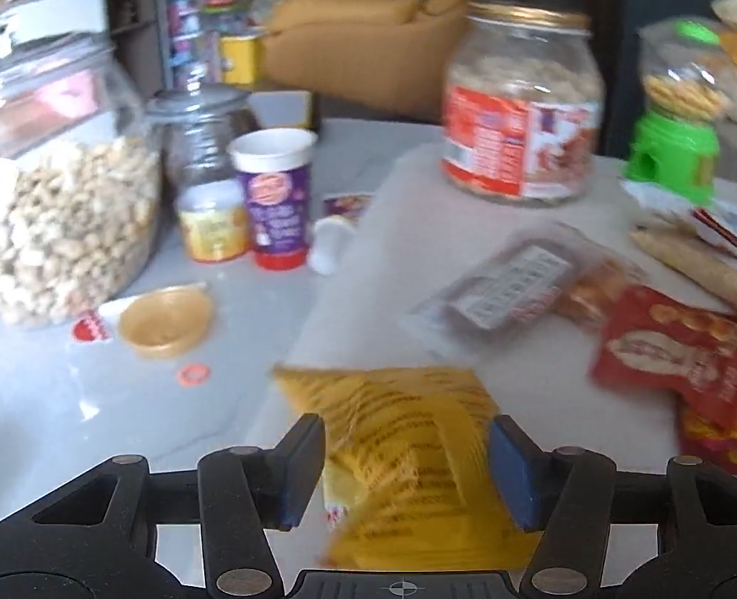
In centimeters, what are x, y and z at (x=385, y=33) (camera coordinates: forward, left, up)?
(137.2, -4.1, 74.5)

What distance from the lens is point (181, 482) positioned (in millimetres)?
91

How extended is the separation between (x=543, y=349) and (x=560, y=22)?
0.231 metres

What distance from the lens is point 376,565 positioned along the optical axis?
0.125 metres

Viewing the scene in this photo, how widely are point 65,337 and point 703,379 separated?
19.37 inches

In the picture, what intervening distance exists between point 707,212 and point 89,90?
0.523m

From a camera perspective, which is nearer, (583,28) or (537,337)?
(537,337)

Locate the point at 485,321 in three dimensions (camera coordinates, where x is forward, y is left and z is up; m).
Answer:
(0.247, -0.055, -0.010)

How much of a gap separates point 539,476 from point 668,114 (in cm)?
38.3

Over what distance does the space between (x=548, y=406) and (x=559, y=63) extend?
0.242 meters

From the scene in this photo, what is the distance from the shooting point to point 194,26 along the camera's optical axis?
8.635ft

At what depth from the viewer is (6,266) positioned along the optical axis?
15.84 inches

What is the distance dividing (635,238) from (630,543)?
224 mm

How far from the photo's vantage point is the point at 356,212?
603 mm

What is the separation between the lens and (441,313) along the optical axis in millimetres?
261

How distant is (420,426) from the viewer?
145 millimetres

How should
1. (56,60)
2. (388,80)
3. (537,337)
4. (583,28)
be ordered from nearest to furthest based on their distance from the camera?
(537,337) → (583,28) → (56,60) → (388,80)

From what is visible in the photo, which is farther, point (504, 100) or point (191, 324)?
point (191, 324)

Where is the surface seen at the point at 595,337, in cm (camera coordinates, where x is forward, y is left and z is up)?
(24.4, -11.0, -1.8)

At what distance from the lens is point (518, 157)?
347 millimetres

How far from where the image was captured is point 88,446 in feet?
1.121

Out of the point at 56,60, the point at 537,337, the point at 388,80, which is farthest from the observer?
the point at 388,80
